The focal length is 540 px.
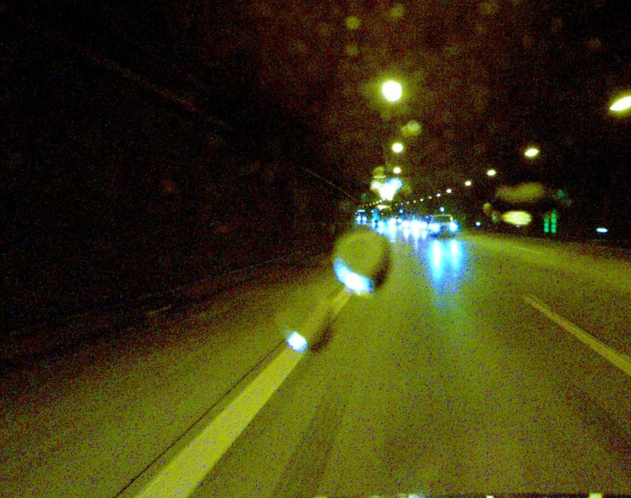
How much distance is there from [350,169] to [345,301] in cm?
2696

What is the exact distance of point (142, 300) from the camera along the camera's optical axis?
36.7ft

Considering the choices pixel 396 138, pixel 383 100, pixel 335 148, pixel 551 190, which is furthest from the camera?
pixel 551 190

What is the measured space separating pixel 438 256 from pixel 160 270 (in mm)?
14244

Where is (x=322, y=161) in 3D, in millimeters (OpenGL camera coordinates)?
(430, 4503, -28032)

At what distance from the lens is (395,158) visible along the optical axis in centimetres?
3023

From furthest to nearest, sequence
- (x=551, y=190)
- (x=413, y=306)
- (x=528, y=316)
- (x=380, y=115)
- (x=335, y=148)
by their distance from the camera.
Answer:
(x=551, y=190)
(x=335, y=148)
(x=380, y=115)
(x=413, y=306)
(x=528, y=316)

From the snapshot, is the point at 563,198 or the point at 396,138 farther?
the point at 563,198

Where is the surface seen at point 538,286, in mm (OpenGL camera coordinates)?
(5329, -920, -12215)

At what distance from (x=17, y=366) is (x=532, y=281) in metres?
10.8

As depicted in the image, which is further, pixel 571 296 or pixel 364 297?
pixel 364 297

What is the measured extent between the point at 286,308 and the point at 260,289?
3679 millimetres

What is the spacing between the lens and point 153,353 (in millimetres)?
7880

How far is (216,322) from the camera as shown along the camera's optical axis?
33.0ft

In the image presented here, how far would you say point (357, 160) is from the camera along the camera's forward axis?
31.3 meters

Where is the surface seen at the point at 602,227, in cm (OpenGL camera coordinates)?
(1588, 115, -2759)

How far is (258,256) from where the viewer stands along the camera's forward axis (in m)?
19.0

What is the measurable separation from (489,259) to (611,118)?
23.5 ft

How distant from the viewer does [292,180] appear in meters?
24.1

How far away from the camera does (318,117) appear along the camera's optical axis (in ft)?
59.9

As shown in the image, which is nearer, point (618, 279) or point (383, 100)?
point (618, 279)

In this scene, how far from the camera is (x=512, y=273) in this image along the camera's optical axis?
49.6 feet

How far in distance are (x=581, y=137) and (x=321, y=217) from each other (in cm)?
1649
